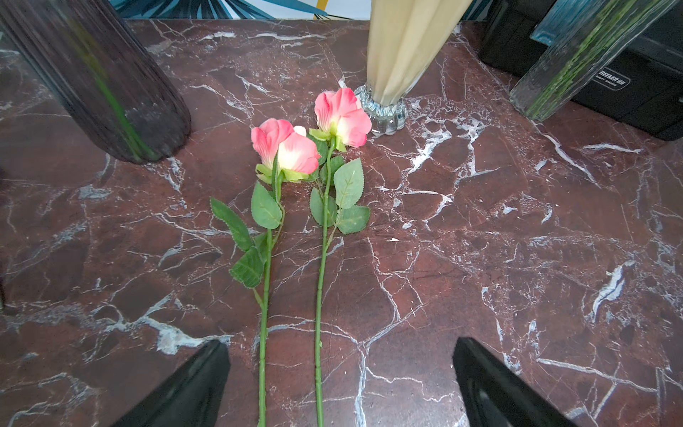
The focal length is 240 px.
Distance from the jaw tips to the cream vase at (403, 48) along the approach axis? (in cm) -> 23 centimeters
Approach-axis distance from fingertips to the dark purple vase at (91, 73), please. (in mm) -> 169 millimeters
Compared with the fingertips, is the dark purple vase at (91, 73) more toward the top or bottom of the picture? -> Top
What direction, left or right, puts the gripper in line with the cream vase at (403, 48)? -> Right
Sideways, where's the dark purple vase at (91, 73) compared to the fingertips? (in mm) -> Left: 212 millimeters
